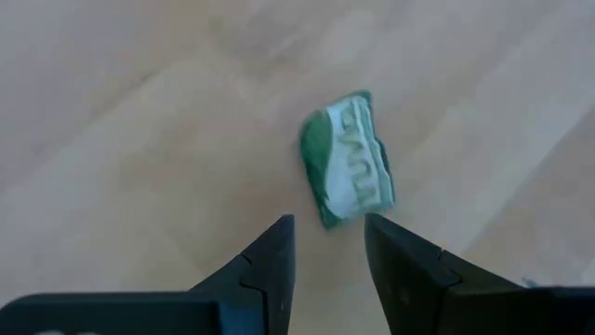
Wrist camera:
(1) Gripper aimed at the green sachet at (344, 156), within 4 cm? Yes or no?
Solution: yes
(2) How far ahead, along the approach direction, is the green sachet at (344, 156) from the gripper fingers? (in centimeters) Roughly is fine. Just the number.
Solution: 1
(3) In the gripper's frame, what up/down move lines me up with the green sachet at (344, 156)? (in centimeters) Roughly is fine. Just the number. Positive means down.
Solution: -2
